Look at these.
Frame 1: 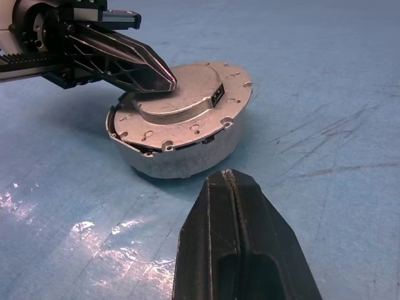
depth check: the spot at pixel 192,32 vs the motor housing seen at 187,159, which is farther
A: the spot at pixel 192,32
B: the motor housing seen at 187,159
A: the spot at pixel 192,32
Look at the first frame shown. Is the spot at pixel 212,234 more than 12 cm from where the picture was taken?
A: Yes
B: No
B: No
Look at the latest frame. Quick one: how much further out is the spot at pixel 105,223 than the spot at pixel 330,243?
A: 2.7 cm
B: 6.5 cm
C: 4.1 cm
A: 2.7 cm
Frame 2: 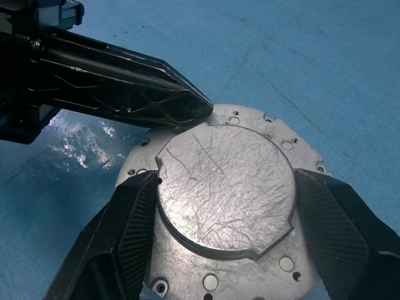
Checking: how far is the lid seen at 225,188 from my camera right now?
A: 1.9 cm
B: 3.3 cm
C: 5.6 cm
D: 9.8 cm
D: 9.8 cm
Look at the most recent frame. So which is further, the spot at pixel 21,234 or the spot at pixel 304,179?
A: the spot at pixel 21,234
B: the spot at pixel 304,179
A: the spot at pixel 21,234
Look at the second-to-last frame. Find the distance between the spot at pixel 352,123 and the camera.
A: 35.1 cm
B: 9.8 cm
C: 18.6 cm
C: 18.6 cm
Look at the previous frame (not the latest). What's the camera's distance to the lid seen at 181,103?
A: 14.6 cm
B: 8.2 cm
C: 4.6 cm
A: 14.6 cm
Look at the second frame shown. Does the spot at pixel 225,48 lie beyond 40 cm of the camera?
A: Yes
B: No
B: No
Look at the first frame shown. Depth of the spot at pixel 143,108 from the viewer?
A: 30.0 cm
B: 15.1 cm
B: 15.1 cm
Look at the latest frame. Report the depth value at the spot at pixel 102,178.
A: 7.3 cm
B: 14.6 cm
B: 14.6 cm
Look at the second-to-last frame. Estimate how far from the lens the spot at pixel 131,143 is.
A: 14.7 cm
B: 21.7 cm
A: 14.7 cm
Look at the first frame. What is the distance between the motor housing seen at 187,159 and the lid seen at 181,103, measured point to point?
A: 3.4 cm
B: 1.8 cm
A: 3.4 cm
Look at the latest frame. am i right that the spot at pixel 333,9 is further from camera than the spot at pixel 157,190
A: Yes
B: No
A: Yes
